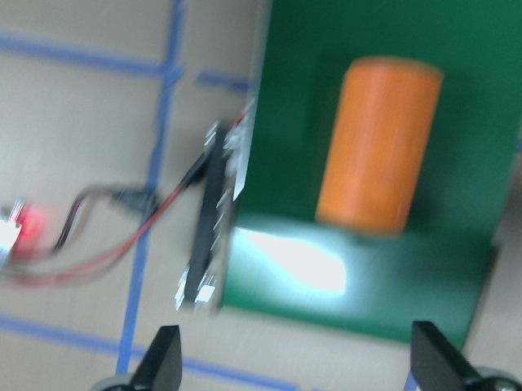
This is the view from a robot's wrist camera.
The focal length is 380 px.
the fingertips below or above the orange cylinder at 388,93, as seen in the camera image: below
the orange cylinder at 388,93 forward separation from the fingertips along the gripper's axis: 4.0 centimeters
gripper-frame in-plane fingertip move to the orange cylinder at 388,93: 4.9 centimeters right / 10.5 centimeters up
